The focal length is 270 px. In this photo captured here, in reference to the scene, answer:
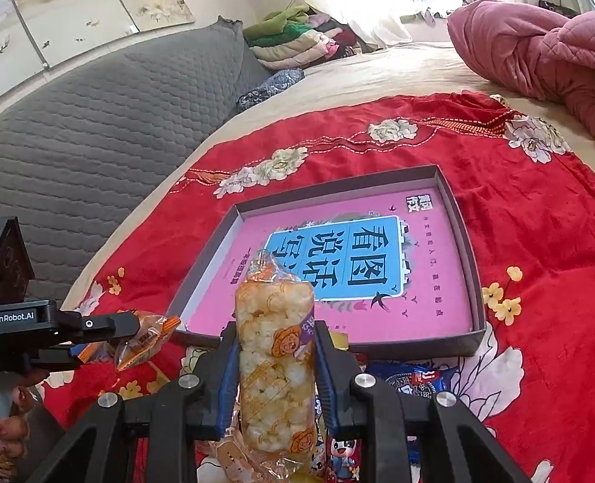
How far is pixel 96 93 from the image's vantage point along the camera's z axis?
644 mm

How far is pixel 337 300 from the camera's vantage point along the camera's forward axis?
248mm

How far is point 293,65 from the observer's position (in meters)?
1.599

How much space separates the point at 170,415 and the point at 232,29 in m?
2.081

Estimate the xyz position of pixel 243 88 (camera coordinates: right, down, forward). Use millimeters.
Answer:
(-286, -864, 1342)

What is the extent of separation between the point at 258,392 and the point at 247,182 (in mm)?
467

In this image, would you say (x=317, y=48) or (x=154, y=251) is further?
(x=317, y=48)

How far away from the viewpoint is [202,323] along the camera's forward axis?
285 millimetres

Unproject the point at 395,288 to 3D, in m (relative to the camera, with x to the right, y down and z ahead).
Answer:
(0.088, 0.041, 0.233)

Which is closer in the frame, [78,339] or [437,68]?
[78,339]

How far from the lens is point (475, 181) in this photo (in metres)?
0.279

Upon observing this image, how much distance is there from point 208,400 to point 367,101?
29.55 inches

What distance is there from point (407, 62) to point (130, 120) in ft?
3.592

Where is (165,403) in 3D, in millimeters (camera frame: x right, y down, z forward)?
(-36, 44, 59)

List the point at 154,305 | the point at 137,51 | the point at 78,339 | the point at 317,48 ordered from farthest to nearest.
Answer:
the point at 317,48 > the point at 137,51 > the point at 154,305 > the point at 78,339

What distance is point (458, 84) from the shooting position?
0.580 meters

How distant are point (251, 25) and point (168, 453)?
2.176m

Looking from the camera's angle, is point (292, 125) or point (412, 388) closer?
point (412, 388)

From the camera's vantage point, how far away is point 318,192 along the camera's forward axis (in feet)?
1.214

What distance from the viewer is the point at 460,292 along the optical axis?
198 mm

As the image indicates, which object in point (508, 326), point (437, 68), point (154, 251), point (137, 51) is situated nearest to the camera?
point (508, 326)

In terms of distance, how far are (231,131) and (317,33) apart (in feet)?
4.268

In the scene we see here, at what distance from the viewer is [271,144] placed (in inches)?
24.13
